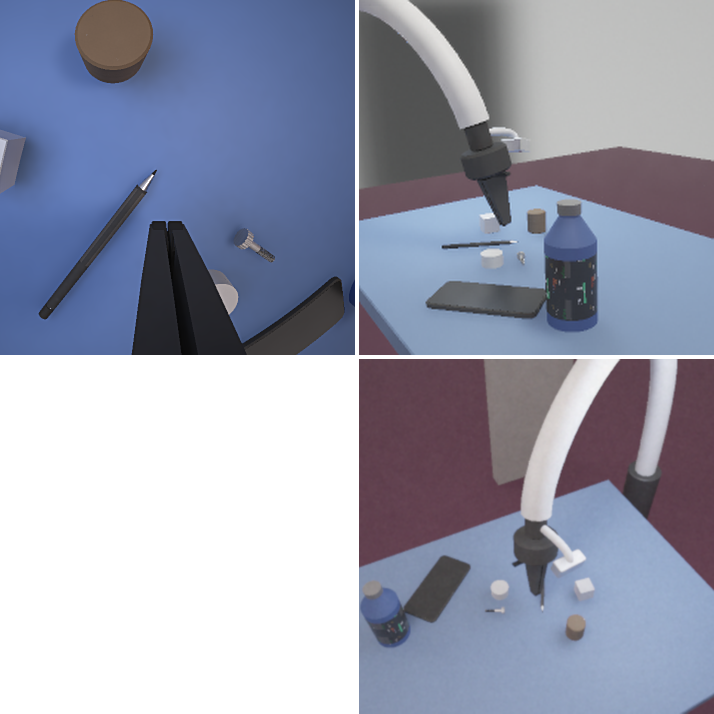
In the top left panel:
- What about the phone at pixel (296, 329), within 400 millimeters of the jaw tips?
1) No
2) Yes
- 2
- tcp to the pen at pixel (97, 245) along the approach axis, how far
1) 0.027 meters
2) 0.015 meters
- 1
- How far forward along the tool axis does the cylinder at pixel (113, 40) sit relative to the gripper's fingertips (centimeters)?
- 1.8 centimeters
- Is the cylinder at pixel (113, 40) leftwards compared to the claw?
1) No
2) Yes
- 2
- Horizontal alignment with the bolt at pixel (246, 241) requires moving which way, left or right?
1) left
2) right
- 2
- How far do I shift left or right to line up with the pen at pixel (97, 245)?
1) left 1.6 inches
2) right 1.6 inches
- 1
